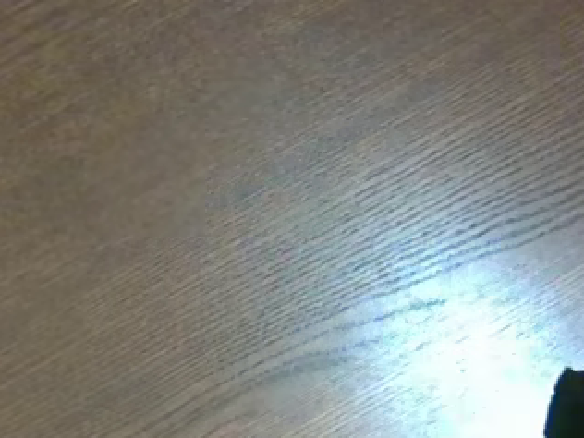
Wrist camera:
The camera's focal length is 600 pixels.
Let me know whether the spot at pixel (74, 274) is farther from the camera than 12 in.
no
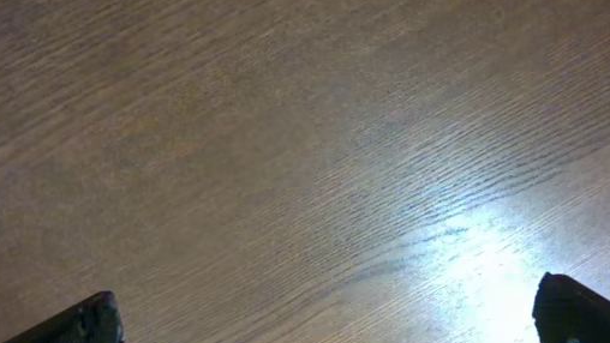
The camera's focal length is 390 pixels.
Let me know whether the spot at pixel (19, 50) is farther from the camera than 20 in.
no
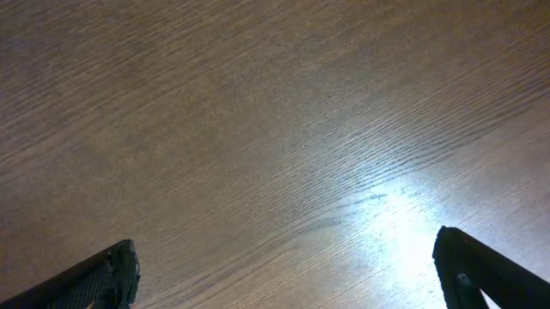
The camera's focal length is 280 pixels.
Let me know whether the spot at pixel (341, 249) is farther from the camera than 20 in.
no
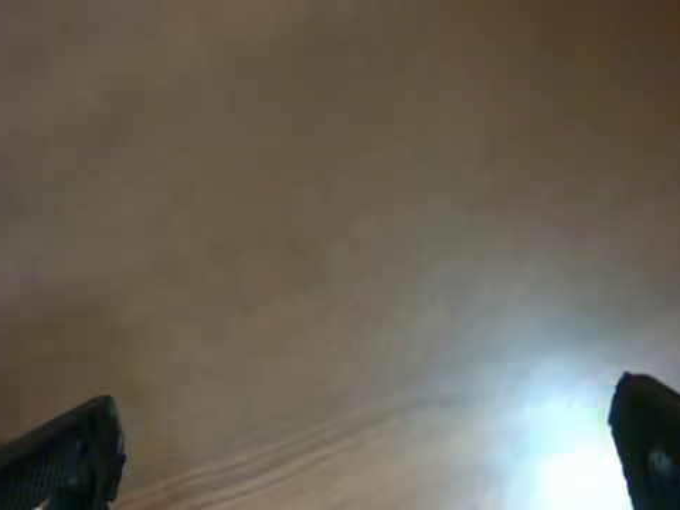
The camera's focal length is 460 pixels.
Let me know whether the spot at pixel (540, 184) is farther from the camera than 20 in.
no
